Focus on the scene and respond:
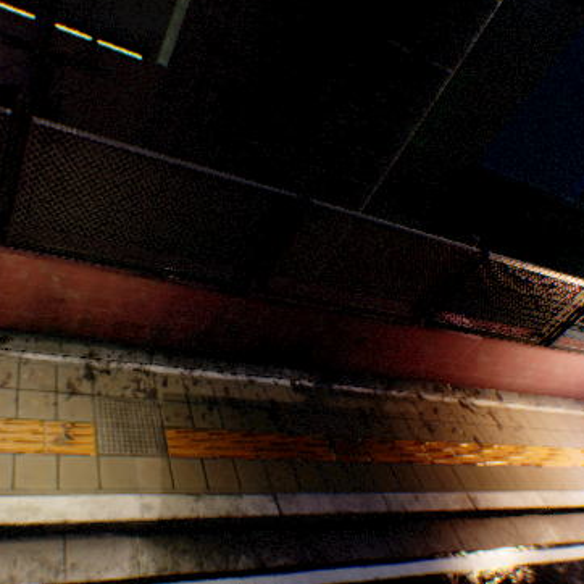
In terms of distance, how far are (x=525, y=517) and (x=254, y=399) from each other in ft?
13.1

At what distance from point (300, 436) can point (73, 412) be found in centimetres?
252

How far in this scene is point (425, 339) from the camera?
285 inches

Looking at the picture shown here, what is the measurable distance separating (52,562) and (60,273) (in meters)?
2.44

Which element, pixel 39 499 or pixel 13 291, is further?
pixel 13 291

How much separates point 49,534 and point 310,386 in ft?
11.8

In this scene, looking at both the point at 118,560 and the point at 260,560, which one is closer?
the point at 118,560

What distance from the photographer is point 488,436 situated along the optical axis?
7.77 meters

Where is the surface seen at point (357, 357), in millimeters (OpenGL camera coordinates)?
(804, -884, -7017)

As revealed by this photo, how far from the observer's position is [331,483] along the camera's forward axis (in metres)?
5.51

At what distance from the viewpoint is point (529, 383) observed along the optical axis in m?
9.10

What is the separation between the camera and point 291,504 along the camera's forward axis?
16.5ft

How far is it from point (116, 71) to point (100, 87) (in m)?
0.64

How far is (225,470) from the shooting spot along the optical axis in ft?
16.1

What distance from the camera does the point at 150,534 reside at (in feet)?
13.9

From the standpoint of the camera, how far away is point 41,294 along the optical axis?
462 centimetres

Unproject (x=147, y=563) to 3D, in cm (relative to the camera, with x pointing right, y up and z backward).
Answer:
(-121, -224, -404)

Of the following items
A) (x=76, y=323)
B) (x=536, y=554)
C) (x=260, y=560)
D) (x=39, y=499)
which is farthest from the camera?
(x=536, y=554)

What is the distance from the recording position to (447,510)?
242 inches

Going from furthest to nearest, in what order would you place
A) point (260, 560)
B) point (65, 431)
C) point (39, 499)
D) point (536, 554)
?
point (536, 554), point (260, 560), point (65, 431), point (39, 499)

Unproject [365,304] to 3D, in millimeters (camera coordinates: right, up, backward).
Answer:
(806, -159, -6272)

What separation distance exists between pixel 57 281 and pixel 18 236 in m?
0.61
